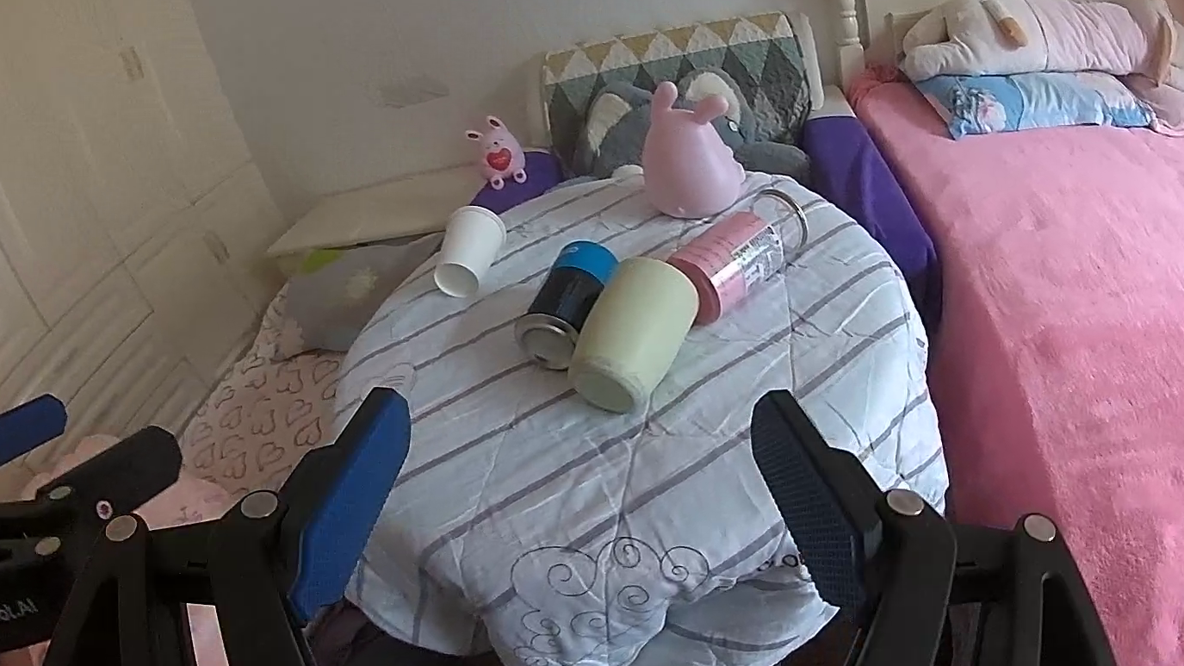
If this camera image were flipped horizontally twice, which side of the pink-lidded jar would the pink rabbit toy at <499, 152> be on: right or left? Answer: left
If I exchange the positions of the pink rabbit-shaped toy at <691, 168> and the white paper cup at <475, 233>, which way does the white paper cup travel in this photo, right or left? Answer: right
Would a coin placed midway between the pink-lidded jar and the pink rabbit toy at <499, 152> be on the left of the pink rabbit toy at <499, 152> in the photo? Answer: no
Tracing a straight line with your finger from the white paper cup toward the pink rabbit-shaped toy at <691, 168>, do you move right or left? Answer: right
